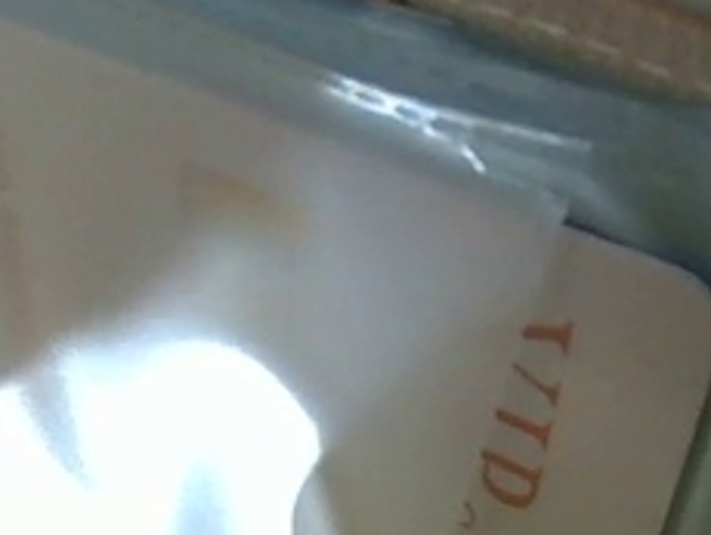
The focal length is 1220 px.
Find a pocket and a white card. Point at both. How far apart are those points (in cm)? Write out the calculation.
Pocket: at (282, 434), depth ≈ 8.7 cm
White card: at (622, 434), depth ≈ 6.7 cm
Offset across the image ≈ 1.8 cm
Depth offset = 8.7 − 6.7 = 2.0 cm
Straight-line distance = √(offset across the image² + depth offset²) = √(1.8² + 2.0²) = 2.7 cm
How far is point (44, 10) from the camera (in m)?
0.081
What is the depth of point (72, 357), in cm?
10.1
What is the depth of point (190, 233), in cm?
8.2
